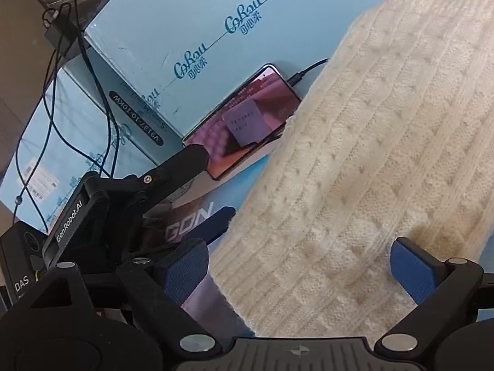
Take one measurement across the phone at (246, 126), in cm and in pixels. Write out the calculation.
Actual span ≈ 7.4 cm
Opposite edges: (225, 100), (261, 144)
Span in pixels = √((261 − 225)² + (144 − 100)²) = 57 px
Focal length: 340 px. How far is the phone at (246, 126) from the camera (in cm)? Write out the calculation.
Distance from the camera = focal length × actual span ÷ span in pixels = 340 × 7.4 ÷ 57 = 44.1 cm
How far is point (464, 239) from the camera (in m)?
0.14
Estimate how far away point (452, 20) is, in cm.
17.9
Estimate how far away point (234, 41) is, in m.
0.40
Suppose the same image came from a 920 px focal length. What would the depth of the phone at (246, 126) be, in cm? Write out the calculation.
Distance from the camera = focal length × actual span ÷ span in pixels = 920 × 7.4 ÷ 57 = 119.4 cm
